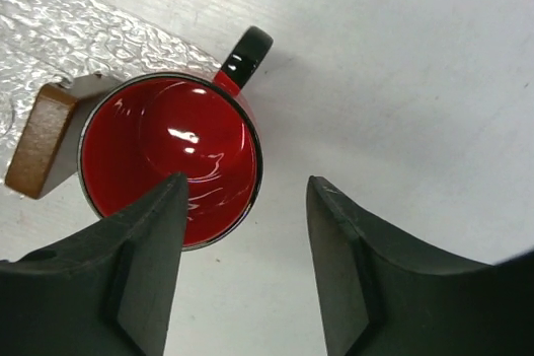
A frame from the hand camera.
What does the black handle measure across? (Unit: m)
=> 0.014 m
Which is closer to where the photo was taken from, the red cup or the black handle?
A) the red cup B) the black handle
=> B) the black handle
